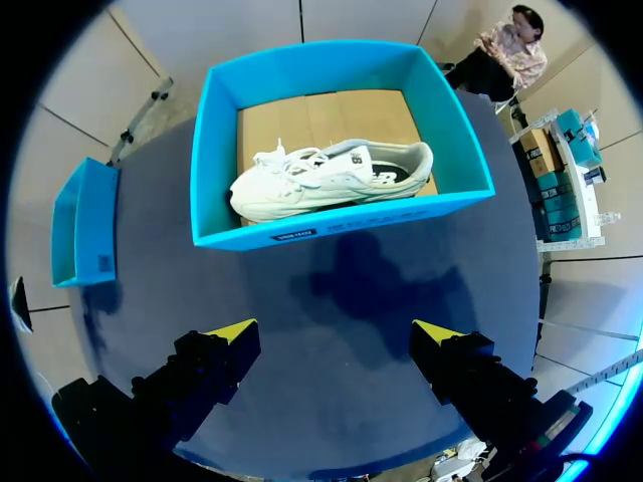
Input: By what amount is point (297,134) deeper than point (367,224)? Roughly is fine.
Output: 0.05m
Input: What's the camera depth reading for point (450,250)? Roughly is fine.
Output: 0.35m
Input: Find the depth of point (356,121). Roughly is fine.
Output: 0.35m
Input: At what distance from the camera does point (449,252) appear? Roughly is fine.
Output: 0.35m
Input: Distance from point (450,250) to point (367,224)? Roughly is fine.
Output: 0.18m
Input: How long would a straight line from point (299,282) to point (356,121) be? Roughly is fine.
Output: 0.31m
